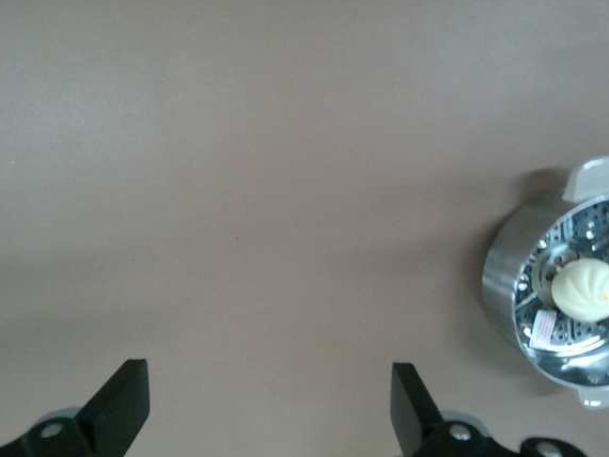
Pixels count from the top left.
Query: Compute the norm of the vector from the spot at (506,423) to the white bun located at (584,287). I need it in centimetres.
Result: About 23.6 centimeters, straight-line.
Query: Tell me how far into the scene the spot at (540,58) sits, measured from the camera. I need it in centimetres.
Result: Maybe 48.5 centimeters.
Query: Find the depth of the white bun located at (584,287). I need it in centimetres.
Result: Roughly 50.9 centimeters from the viewpoint.
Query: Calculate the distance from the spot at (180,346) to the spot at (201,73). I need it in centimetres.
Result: Estimated: 34.4 centimeters.
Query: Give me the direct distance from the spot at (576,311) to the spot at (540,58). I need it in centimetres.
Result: Roughly 31.4 centimeters in a straight line.
